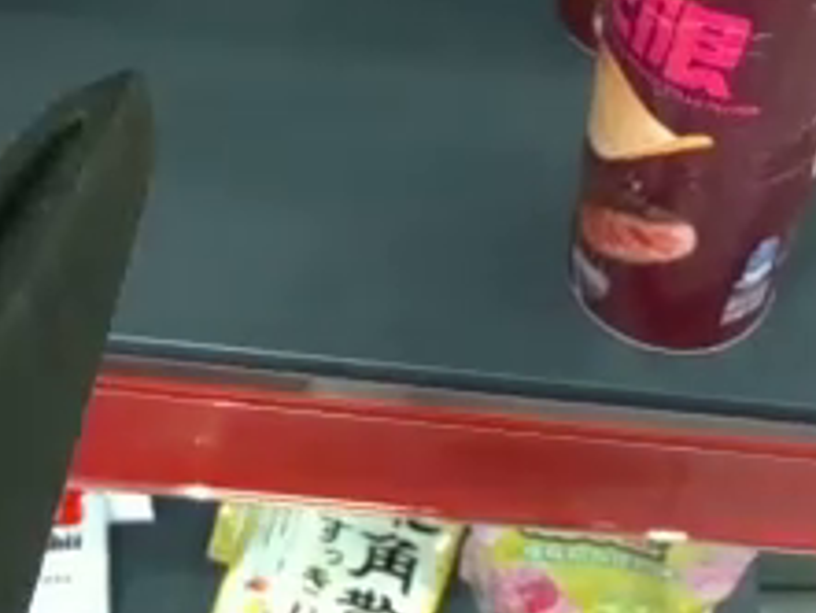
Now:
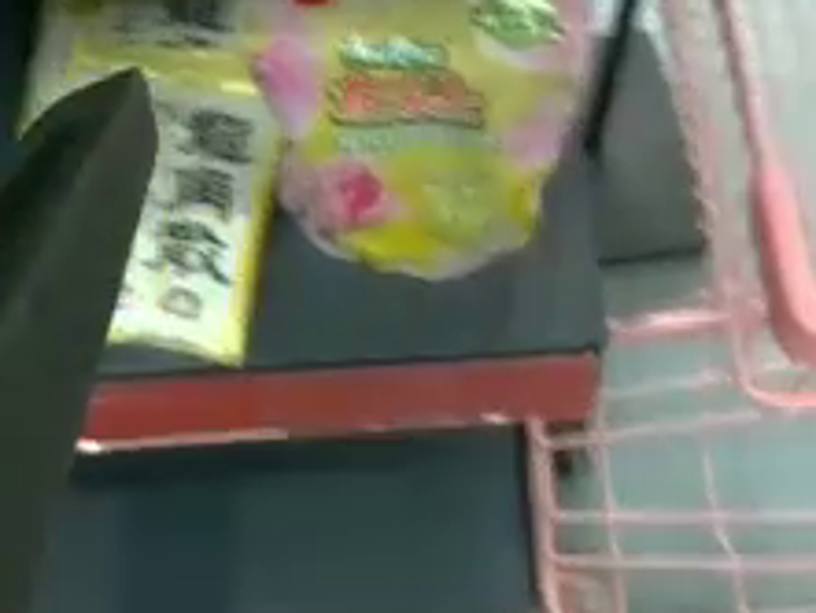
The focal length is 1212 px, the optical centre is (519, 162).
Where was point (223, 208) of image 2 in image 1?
[404, 580]
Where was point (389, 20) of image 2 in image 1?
hidden
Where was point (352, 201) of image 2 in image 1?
[529, 601]
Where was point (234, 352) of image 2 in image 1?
out of view
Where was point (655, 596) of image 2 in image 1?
out of view
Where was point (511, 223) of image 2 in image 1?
out of view
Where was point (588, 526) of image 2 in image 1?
out of view
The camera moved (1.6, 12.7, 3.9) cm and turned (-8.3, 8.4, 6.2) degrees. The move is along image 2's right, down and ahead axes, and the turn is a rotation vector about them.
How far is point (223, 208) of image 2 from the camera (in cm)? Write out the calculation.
Same point in image 1: (404, 580)
Lens distortion: small
With the camera's turn undone = (404, 580) rotated by (8.3, -8.4, -6.2) degrees = (265, 418)
Parallax in y = 418 - 208 = 210 px
Pixels from centre = 418 - 162 = 256 px
Depth = (focal length · move down - pixels from centre · move ahead) / parallax = (1212 · 12.7 - 256 · 3.9) / 210 = (15392.4 - 998.4) / 210 = 14394 / 210 = 68.5 cm
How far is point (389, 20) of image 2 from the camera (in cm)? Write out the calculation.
Same point in image 1: hidden, so can't triangulate
Depth ≈ 58.7 cm
